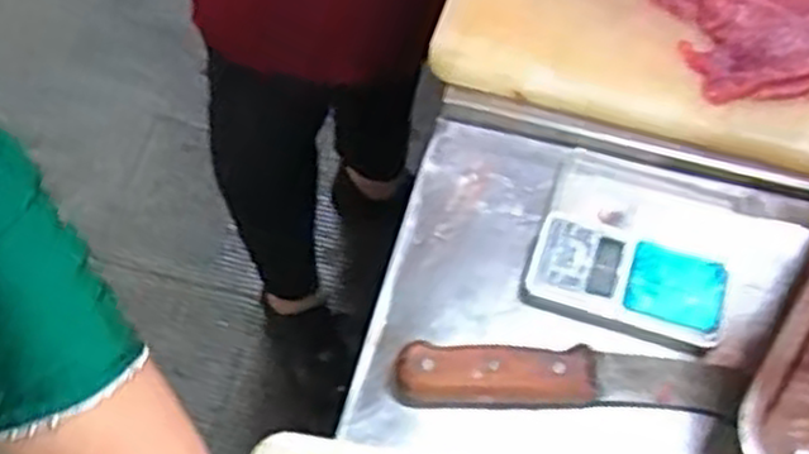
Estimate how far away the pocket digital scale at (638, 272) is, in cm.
56.7
